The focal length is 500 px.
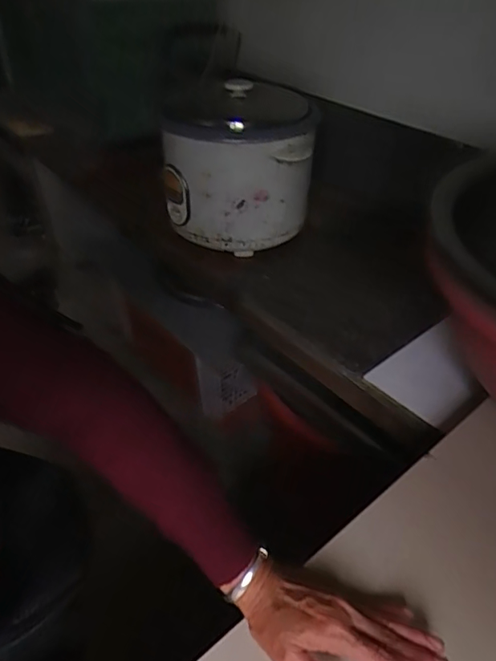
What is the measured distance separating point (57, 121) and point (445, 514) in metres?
1.411

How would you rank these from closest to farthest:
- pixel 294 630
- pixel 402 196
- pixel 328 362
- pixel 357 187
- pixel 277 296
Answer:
1. pixel 294 630
2. pixel 328 362
3. pixel 277 296
4. pixel 402 196
5. pixel 357 187

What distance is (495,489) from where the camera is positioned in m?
0.553

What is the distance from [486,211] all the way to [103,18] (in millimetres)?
1055

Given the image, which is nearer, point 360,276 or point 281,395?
point 281,395

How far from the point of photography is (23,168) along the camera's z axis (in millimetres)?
1670

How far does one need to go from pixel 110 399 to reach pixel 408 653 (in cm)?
29.9

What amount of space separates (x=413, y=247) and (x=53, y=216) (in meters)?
1.085

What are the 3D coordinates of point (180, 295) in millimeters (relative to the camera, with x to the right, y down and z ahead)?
(-174, -89, 1290)

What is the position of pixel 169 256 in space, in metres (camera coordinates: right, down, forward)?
(-0.162, -0.154, 1.045)

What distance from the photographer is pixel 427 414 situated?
666 mm

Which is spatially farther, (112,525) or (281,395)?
(281,395)

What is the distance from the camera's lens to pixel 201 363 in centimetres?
132.0

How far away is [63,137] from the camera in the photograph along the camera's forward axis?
143.4cm

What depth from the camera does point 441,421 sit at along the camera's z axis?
0.650 metres

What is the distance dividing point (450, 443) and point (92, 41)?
1.296m

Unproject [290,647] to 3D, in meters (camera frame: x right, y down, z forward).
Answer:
(0.033, 0.242, 0.384)

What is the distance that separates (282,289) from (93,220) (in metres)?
0.747

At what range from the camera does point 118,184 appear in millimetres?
1349

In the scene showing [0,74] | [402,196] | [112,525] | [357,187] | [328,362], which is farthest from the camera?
[0,74]

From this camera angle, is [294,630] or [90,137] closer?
[294,630]

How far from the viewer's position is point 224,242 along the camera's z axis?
93.0cm

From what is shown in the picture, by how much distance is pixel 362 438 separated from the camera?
0.869m
